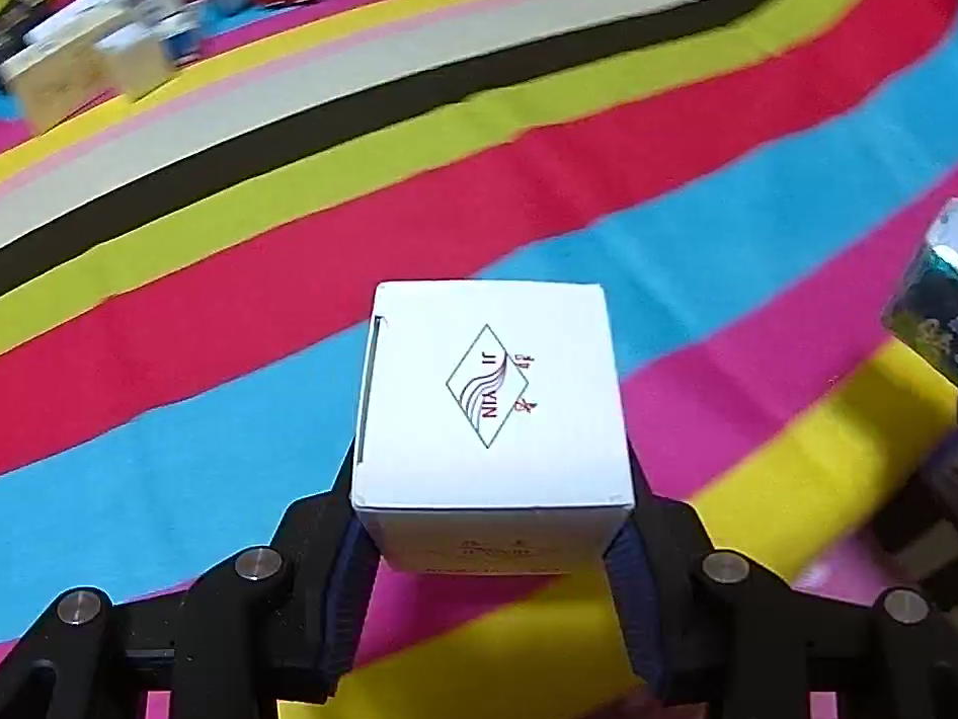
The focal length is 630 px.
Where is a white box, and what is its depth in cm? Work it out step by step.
Pixel: (489, 457)
Endpoints: (356, 427), (624, 427)
Apparent size = 624 - 356 = 268 px
Real size ≈ 4.5 cm
Depth = focal length * real size / apparent size = 630 * 4.5 / 268 = 10.6 cm
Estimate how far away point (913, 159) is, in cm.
27.3
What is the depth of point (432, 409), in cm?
10.3
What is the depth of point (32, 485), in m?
0.181
